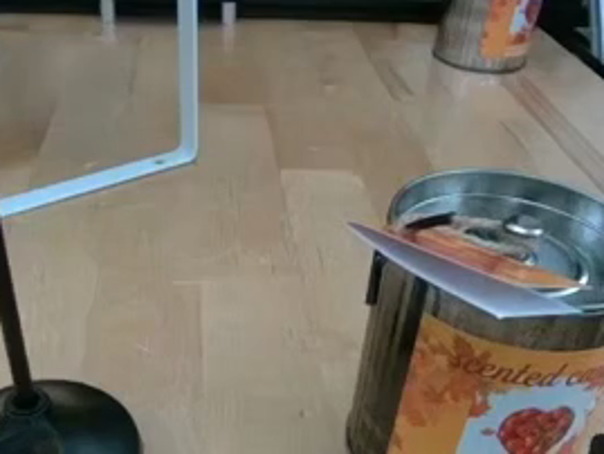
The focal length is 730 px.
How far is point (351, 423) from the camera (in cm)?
25.4
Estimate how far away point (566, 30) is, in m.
0.673
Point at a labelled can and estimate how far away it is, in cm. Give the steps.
Location: (501, 362)
Edge pixels: (367, 293), (596, 402)
Apparent span = sqrt((596 - 367)**2 + (402 - 293)**2) = 254 px
Physical span ~ 7.0 cm
Depth = focal length * physical span / apparent span = 730 * 7.0 / 254 = 20.1 cm
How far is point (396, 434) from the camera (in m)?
0.224
